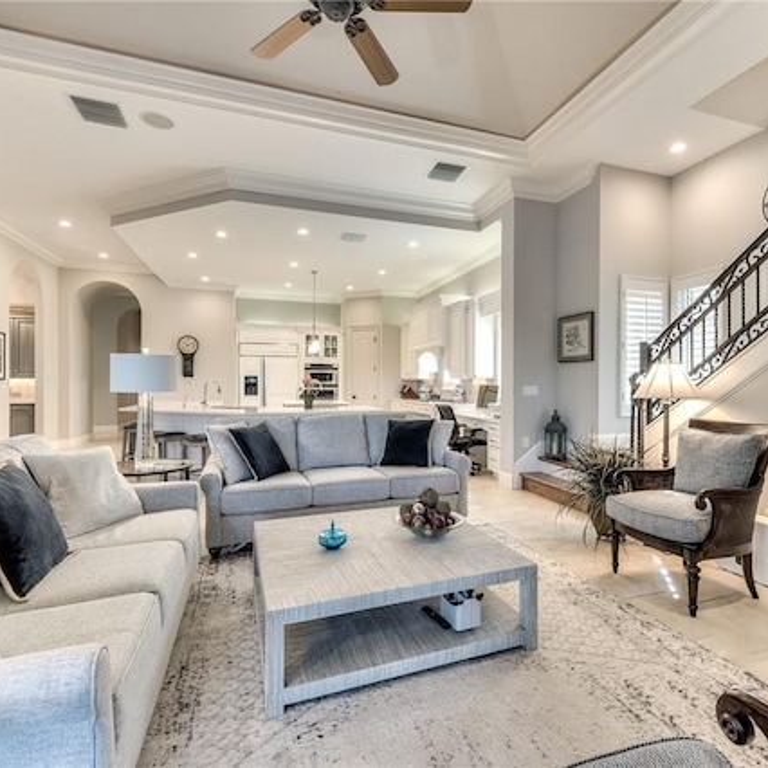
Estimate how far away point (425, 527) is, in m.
2.365
